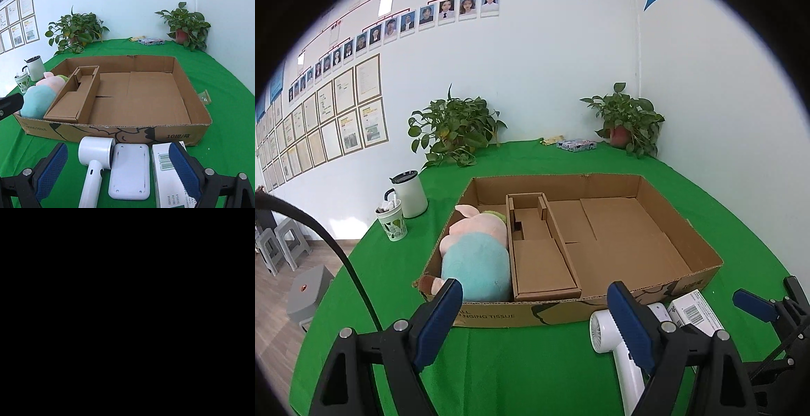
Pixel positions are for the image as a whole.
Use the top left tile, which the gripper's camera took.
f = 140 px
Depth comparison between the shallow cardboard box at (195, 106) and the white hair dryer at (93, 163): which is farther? The shallow cardboard box.
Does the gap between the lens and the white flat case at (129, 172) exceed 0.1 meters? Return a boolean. True
